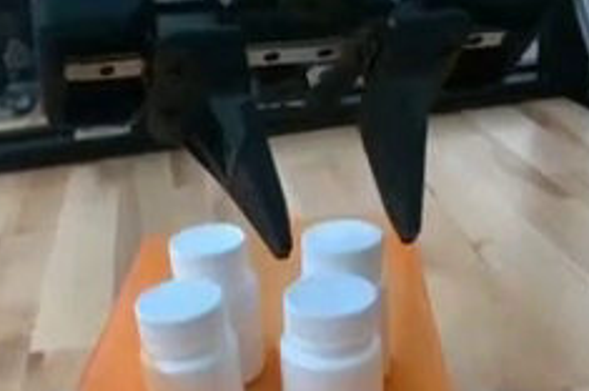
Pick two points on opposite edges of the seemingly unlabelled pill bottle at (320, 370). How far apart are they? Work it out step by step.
Physical span ~ 3.7 cm
Endpoints: (281, 370), (382, 370)
Span in pixels = 382 - 281 = 101 px
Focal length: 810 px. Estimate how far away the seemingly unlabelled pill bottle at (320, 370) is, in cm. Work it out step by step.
Distance from the camera = focal length * physical span / span in pixels = 810 * 3.7 / 101 = 29.7 cm
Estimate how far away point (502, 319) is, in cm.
40.4
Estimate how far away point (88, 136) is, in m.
0.693
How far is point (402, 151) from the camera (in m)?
0.273
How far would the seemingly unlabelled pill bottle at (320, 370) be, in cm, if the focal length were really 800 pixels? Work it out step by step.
Distance from the camera = focal length * physical span / span in pixels = 800 * 3.7 / 101 = 29.3 cm
